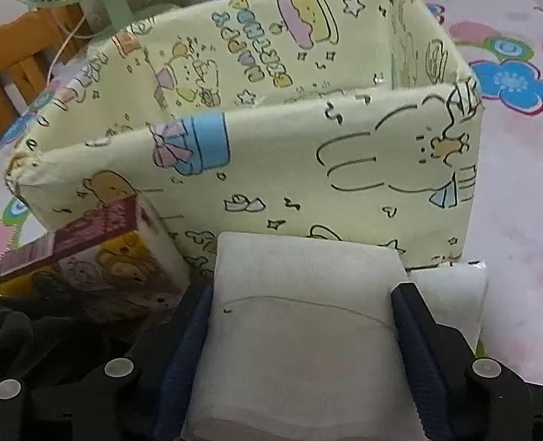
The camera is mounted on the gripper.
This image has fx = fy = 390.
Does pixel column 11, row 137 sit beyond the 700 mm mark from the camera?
no

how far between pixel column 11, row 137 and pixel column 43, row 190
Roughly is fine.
405 mm

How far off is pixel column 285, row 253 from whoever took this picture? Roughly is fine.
140 mm

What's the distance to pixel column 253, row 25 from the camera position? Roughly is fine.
237 mm

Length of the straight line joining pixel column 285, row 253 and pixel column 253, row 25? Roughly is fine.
171 mm

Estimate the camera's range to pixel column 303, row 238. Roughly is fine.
147 mm

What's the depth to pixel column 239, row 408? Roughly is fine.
92 mm

